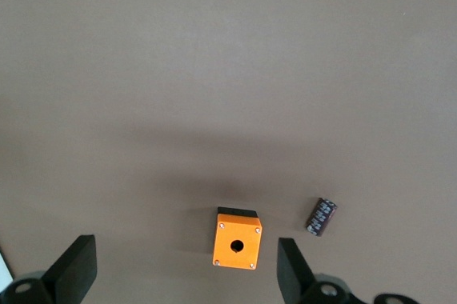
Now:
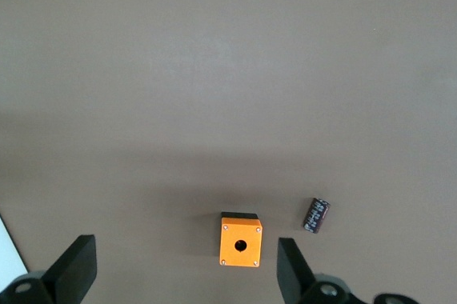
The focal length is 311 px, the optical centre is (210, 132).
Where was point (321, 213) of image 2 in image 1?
[327, 215]
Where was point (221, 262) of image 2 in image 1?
[214, 263]
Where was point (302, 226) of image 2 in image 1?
[305, 228]
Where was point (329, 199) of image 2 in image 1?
[336, 200]
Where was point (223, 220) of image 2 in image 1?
[220, 217]
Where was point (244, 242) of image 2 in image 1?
[241, 243]
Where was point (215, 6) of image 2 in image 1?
out of view
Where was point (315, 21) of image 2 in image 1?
out of view
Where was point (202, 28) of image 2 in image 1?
out of view
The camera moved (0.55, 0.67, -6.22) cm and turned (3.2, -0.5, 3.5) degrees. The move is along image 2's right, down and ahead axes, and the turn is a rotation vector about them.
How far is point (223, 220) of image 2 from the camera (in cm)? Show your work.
In image 1: (220, 217)
Lens distortion: small
Corrected for the turn = (220, 217) rotated by (-3.2, 0.5, -3.5) degrees = (229, 235)
Shift in y = 235 - 220 = 15 px
Pixels from centre = 235 - 132 = 103 px
Depth = (focal length * move down - pixels from centre * move ahead) / shift = (311 * 0.67 - 103 * (-6.22)) / 15 = (208.37 - (-640.66)) / 15 = 849.03 / 15 = 56.6 cm
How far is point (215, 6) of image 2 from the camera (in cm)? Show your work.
In image 1: out of view, so can't triangulate
Estimated depth ~ 57.2 cm
